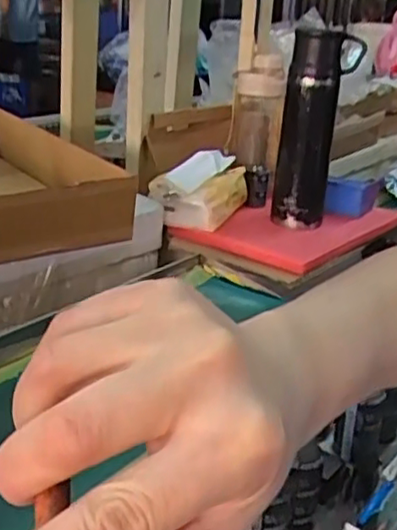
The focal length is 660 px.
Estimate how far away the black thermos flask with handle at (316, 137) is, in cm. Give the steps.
Endpoints: (332, 30), (298, 228)
Physical size ≈ 24.9 cm
Size in the image = √((332 - 298)² + (228 - 30)²) = 201 px
Depth = focal length · physical size / size in the image = 660 · 24.9 / 201 = 81.8 cm
